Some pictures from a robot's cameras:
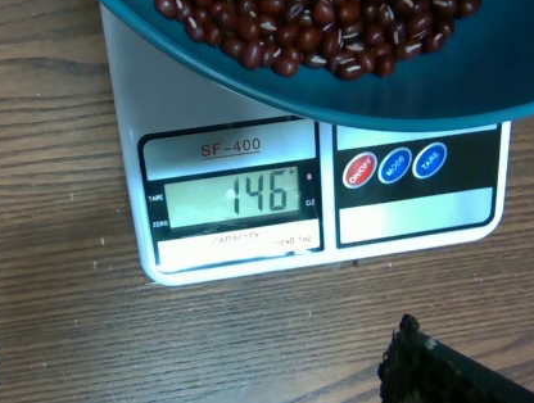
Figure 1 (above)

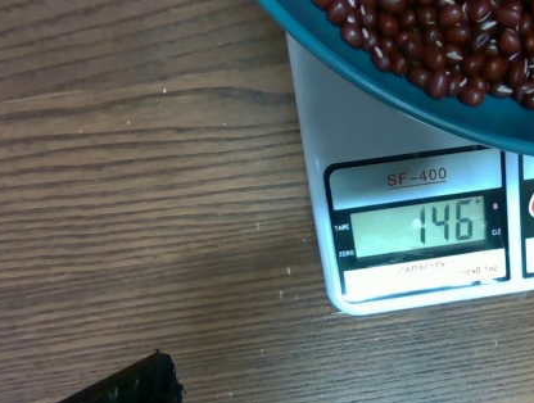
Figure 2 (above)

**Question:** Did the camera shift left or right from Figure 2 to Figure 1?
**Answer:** right

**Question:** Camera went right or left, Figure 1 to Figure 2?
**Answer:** left

